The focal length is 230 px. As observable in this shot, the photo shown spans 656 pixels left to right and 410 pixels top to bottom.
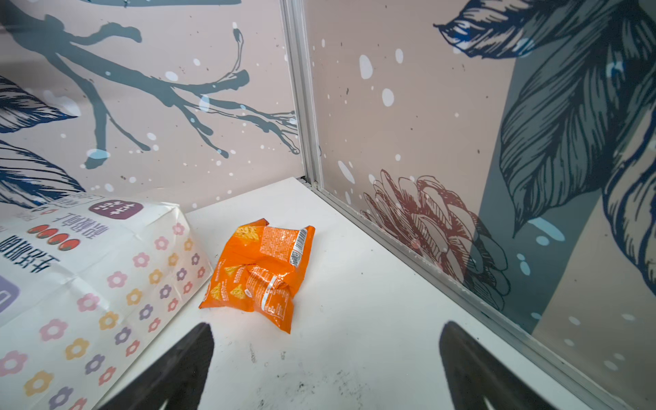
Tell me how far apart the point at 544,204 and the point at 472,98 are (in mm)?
118

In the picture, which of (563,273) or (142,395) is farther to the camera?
(563,273)

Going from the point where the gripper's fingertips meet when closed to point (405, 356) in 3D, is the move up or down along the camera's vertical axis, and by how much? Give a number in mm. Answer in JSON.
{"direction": "down", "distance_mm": 93}

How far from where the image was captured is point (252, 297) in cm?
25.8

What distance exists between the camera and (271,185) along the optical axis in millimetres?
580

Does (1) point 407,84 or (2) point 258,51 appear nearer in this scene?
(1) point 407,84

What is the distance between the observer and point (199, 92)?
458mm

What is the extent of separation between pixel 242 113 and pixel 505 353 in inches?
22.13

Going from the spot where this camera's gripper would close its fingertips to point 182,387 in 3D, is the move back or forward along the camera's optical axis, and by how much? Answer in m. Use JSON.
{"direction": "back", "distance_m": 0.017}

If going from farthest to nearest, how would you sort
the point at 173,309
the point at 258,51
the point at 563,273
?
the point at 258,51, the point at 173,309, the point at 563,273

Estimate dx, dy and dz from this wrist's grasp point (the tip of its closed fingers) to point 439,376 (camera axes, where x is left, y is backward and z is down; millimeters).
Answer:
(-105, -116, 100)

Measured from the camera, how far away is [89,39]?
1.183 ft

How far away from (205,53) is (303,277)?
43.6 cm

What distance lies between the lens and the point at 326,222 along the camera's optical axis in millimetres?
425

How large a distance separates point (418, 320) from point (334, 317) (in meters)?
0.094

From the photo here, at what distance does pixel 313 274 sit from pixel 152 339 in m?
0.194

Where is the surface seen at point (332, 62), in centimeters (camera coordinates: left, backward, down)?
(-0.9, -41.9, -23.8)

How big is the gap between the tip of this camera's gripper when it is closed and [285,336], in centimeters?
19.1

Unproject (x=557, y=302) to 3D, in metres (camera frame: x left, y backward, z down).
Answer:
(-0.241, -0.239, 0.099)

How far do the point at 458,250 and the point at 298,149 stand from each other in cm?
43.0

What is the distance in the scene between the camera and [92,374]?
20.0 centimetres

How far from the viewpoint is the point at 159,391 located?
66 millimetres

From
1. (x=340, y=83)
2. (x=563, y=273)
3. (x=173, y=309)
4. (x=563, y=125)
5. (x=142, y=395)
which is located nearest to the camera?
(x=142, y=395)

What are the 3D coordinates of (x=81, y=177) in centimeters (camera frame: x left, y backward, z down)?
(44.1, -41.1, -4.0)

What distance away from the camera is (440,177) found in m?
0.304

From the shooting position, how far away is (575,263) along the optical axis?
8.45 inches

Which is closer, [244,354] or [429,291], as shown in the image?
[244,354]
